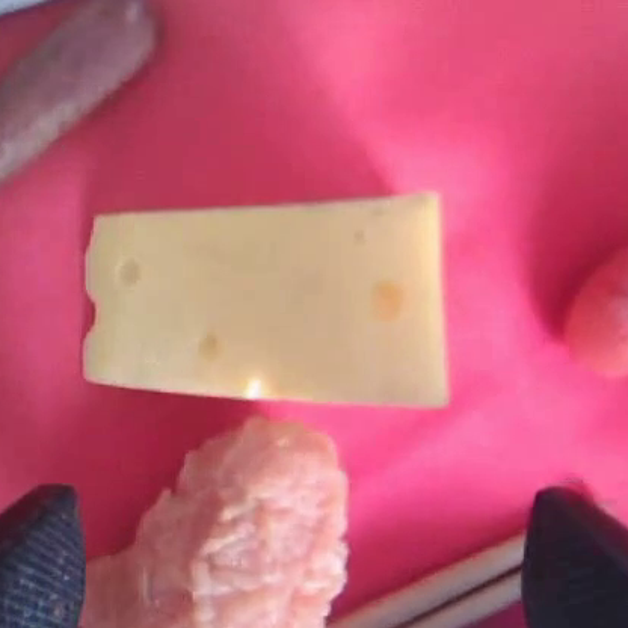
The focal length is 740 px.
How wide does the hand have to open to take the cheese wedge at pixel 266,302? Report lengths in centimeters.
About 3.1 cm.

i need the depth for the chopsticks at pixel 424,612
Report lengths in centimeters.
About 14.9 cm.

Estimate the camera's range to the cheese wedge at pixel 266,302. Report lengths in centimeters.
About 12.1 cm.

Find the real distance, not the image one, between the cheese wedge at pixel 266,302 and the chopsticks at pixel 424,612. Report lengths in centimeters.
About 7.4 cm.

